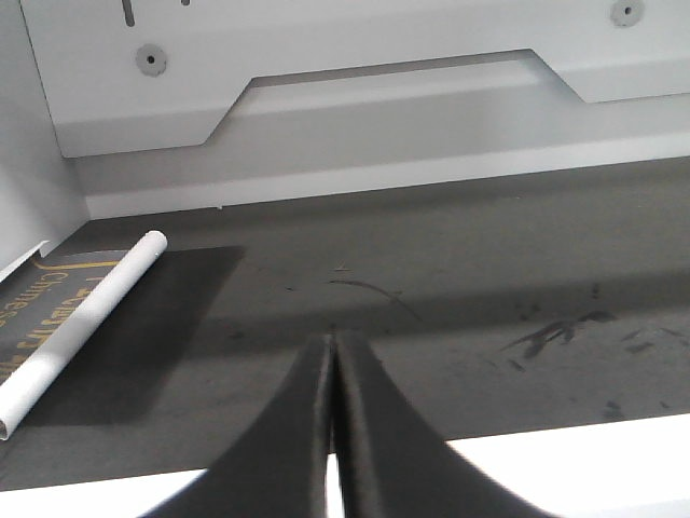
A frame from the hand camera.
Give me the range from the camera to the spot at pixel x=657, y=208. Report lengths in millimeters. 807 mm
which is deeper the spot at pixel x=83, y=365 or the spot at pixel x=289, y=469 the spot at pixel x=83, y=365
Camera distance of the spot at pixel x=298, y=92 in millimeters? 981 mm
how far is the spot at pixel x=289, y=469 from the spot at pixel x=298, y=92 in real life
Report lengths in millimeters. 961 mm
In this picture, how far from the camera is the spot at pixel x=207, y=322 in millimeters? 605 mm
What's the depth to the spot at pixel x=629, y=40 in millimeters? 959 mm
